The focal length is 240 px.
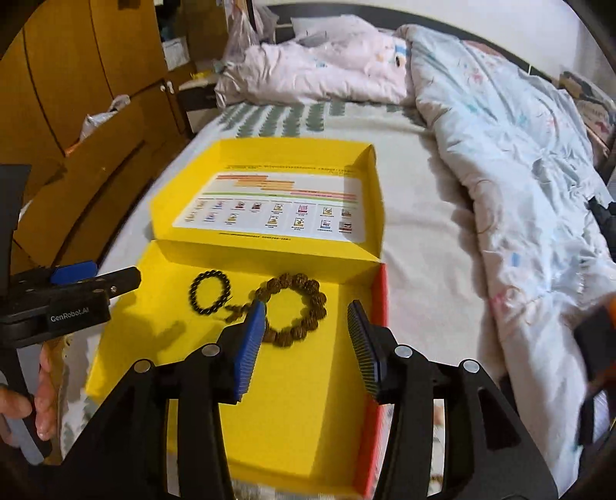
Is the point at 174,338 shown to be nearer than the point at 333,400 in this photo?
No

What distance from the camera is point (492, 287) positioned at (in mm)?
266

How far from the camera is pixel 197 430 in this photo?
0.145 feet

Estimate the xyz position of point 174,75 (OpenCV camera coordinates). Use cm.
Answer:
(-86.4, -114.9, 110.8)

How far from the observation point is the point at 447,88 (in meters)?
0.557

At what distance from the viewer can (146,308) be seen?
0.982 feet

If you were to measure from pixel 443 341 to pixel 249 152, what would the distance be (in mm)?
491

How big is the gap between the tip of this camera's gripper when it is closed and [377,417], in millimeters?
133

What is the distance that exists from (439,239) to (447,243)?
1.5 cm

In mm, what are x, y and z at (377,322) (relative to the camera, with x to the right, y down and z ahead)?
(80, 83, 244)

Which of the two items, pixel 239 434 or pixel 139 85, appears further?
pixel 139 85

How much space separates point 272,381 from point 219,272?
17.1cm

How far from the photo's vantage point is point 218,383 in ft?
0.216

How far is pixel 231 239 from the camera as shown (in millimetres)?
307

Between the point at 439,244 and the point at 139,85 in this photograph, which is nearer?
the point at 439,244

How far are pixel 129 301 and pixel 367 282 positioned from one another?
13.16 inches

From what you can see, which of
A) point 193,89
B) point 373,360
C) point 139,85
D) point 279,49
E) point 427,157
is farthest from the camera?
point 193,89

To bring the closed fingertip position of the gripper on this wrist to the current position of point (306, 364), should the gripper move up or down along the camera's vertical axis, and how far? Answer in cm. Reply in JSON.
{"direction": "down", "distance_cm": 9.6}

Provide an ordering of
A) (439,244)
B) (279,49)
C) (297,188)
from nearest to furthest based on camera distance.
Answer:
1. (439,244)
2. (297,188)
3. (279,49)

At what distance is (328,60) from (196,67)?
127.3 cm

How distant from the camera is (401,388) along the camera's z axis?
2.42 inches

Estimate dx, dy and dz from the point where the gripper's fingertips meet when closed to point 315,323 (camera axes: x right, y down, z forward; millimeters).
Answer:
(12, 51, 136)

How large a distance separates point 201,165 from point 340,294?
348 millimetres

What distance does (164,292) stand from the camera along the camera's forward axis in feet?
1.043

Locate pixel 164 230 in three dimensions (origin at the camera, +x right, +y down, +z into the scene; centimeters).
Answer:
(-21.6, -2.6, 32.7)

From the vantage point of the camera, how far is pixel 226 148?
0.476 meters

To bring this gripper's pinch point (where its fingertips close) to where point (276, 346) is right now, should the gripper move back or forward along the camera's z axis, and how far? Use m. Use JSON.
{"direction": "forward", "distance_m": 0.132}
